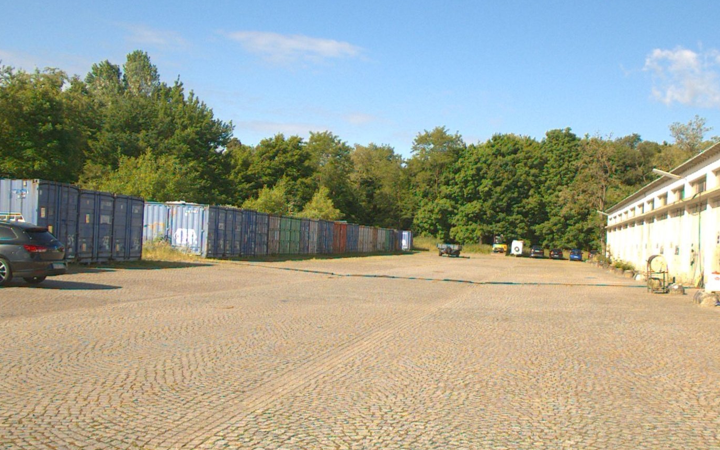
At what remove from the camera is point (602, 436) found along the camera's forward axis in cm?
691

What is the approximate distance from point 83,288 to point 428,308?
8.58m

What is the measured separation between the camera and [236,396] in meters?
8.53

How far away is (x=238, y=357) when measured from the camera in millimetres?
11063

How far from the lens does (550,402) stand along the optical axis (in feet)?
27.6

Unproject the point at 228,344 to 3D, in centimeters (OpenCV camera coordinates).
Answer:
(-184, 161, 1192)

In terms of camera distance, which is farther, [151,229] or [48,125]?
[48,125]

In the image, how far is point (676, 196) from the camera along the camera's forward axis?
154 ft

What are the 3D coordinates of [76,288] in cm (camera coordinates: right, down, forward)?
(-703, 151, 2116)

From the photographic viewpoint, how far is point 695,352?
499 inches

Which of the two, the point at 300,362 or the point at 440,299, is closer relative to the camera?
the point at 300,362

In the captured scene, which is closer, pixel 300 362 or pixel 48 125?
pixel 300 362

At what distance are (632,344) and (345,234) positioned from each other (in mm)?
59998

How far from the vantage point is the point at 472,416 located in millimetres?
7688

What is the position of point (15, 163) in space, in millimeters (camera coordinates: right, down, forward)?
(-24855, -4198, 61954)

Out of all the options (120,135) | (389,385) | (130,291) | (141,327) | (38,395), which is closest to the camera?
(38,395)

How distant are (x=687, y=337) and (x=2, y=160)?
191 feet

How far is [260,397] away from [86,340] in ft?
13.8

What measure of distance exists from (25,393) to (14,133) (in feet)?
197

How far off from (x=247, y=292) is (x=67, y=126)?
47351 mm

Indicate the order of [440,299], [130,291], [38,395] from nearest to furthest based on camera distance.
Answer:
[38,395] → [130,291] → [440,299]

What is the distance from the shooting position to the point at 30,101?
63653 mm

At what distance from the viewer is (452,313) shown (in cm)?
1907
